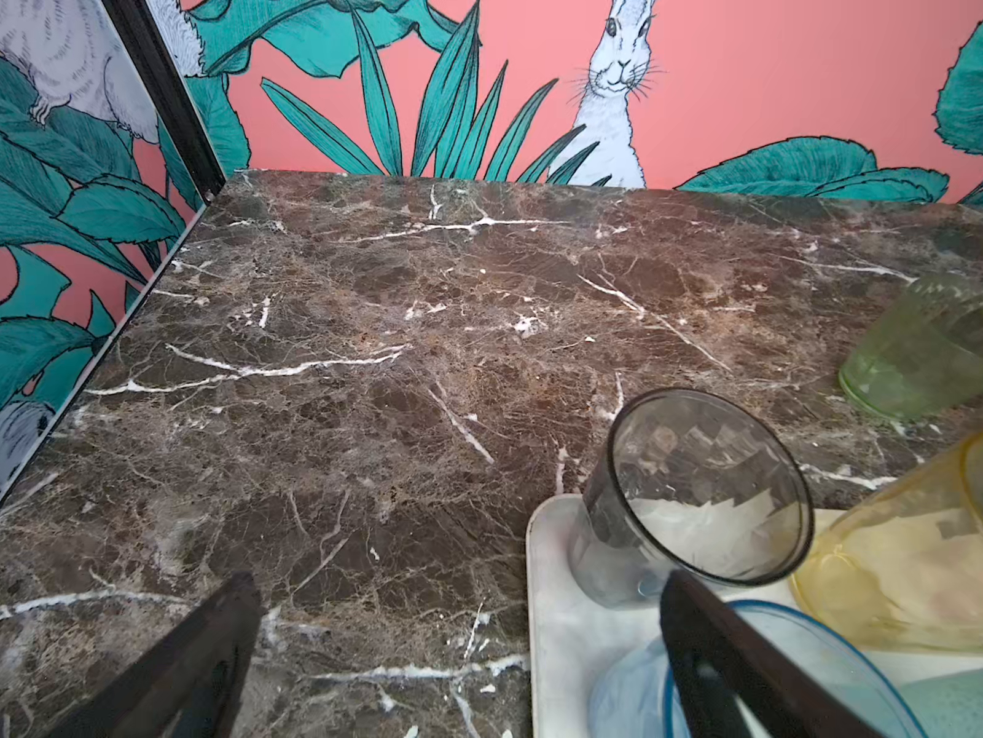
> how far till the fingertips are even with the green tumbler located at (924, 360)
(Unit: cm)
~20.7cm
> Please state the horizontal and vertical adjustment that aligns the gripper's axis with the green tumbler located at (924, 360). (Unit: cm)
35.0cm right, 5.2cm down
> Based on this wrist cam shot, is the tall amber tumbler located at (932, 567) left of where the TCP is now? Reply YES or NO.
NO
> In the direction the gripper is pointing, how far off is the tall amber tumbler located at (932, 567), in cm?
~6.7cm
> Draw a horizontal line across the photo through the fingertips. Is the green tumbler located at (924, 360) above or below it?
above
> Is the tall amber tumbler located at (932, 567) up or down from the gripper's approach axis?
down
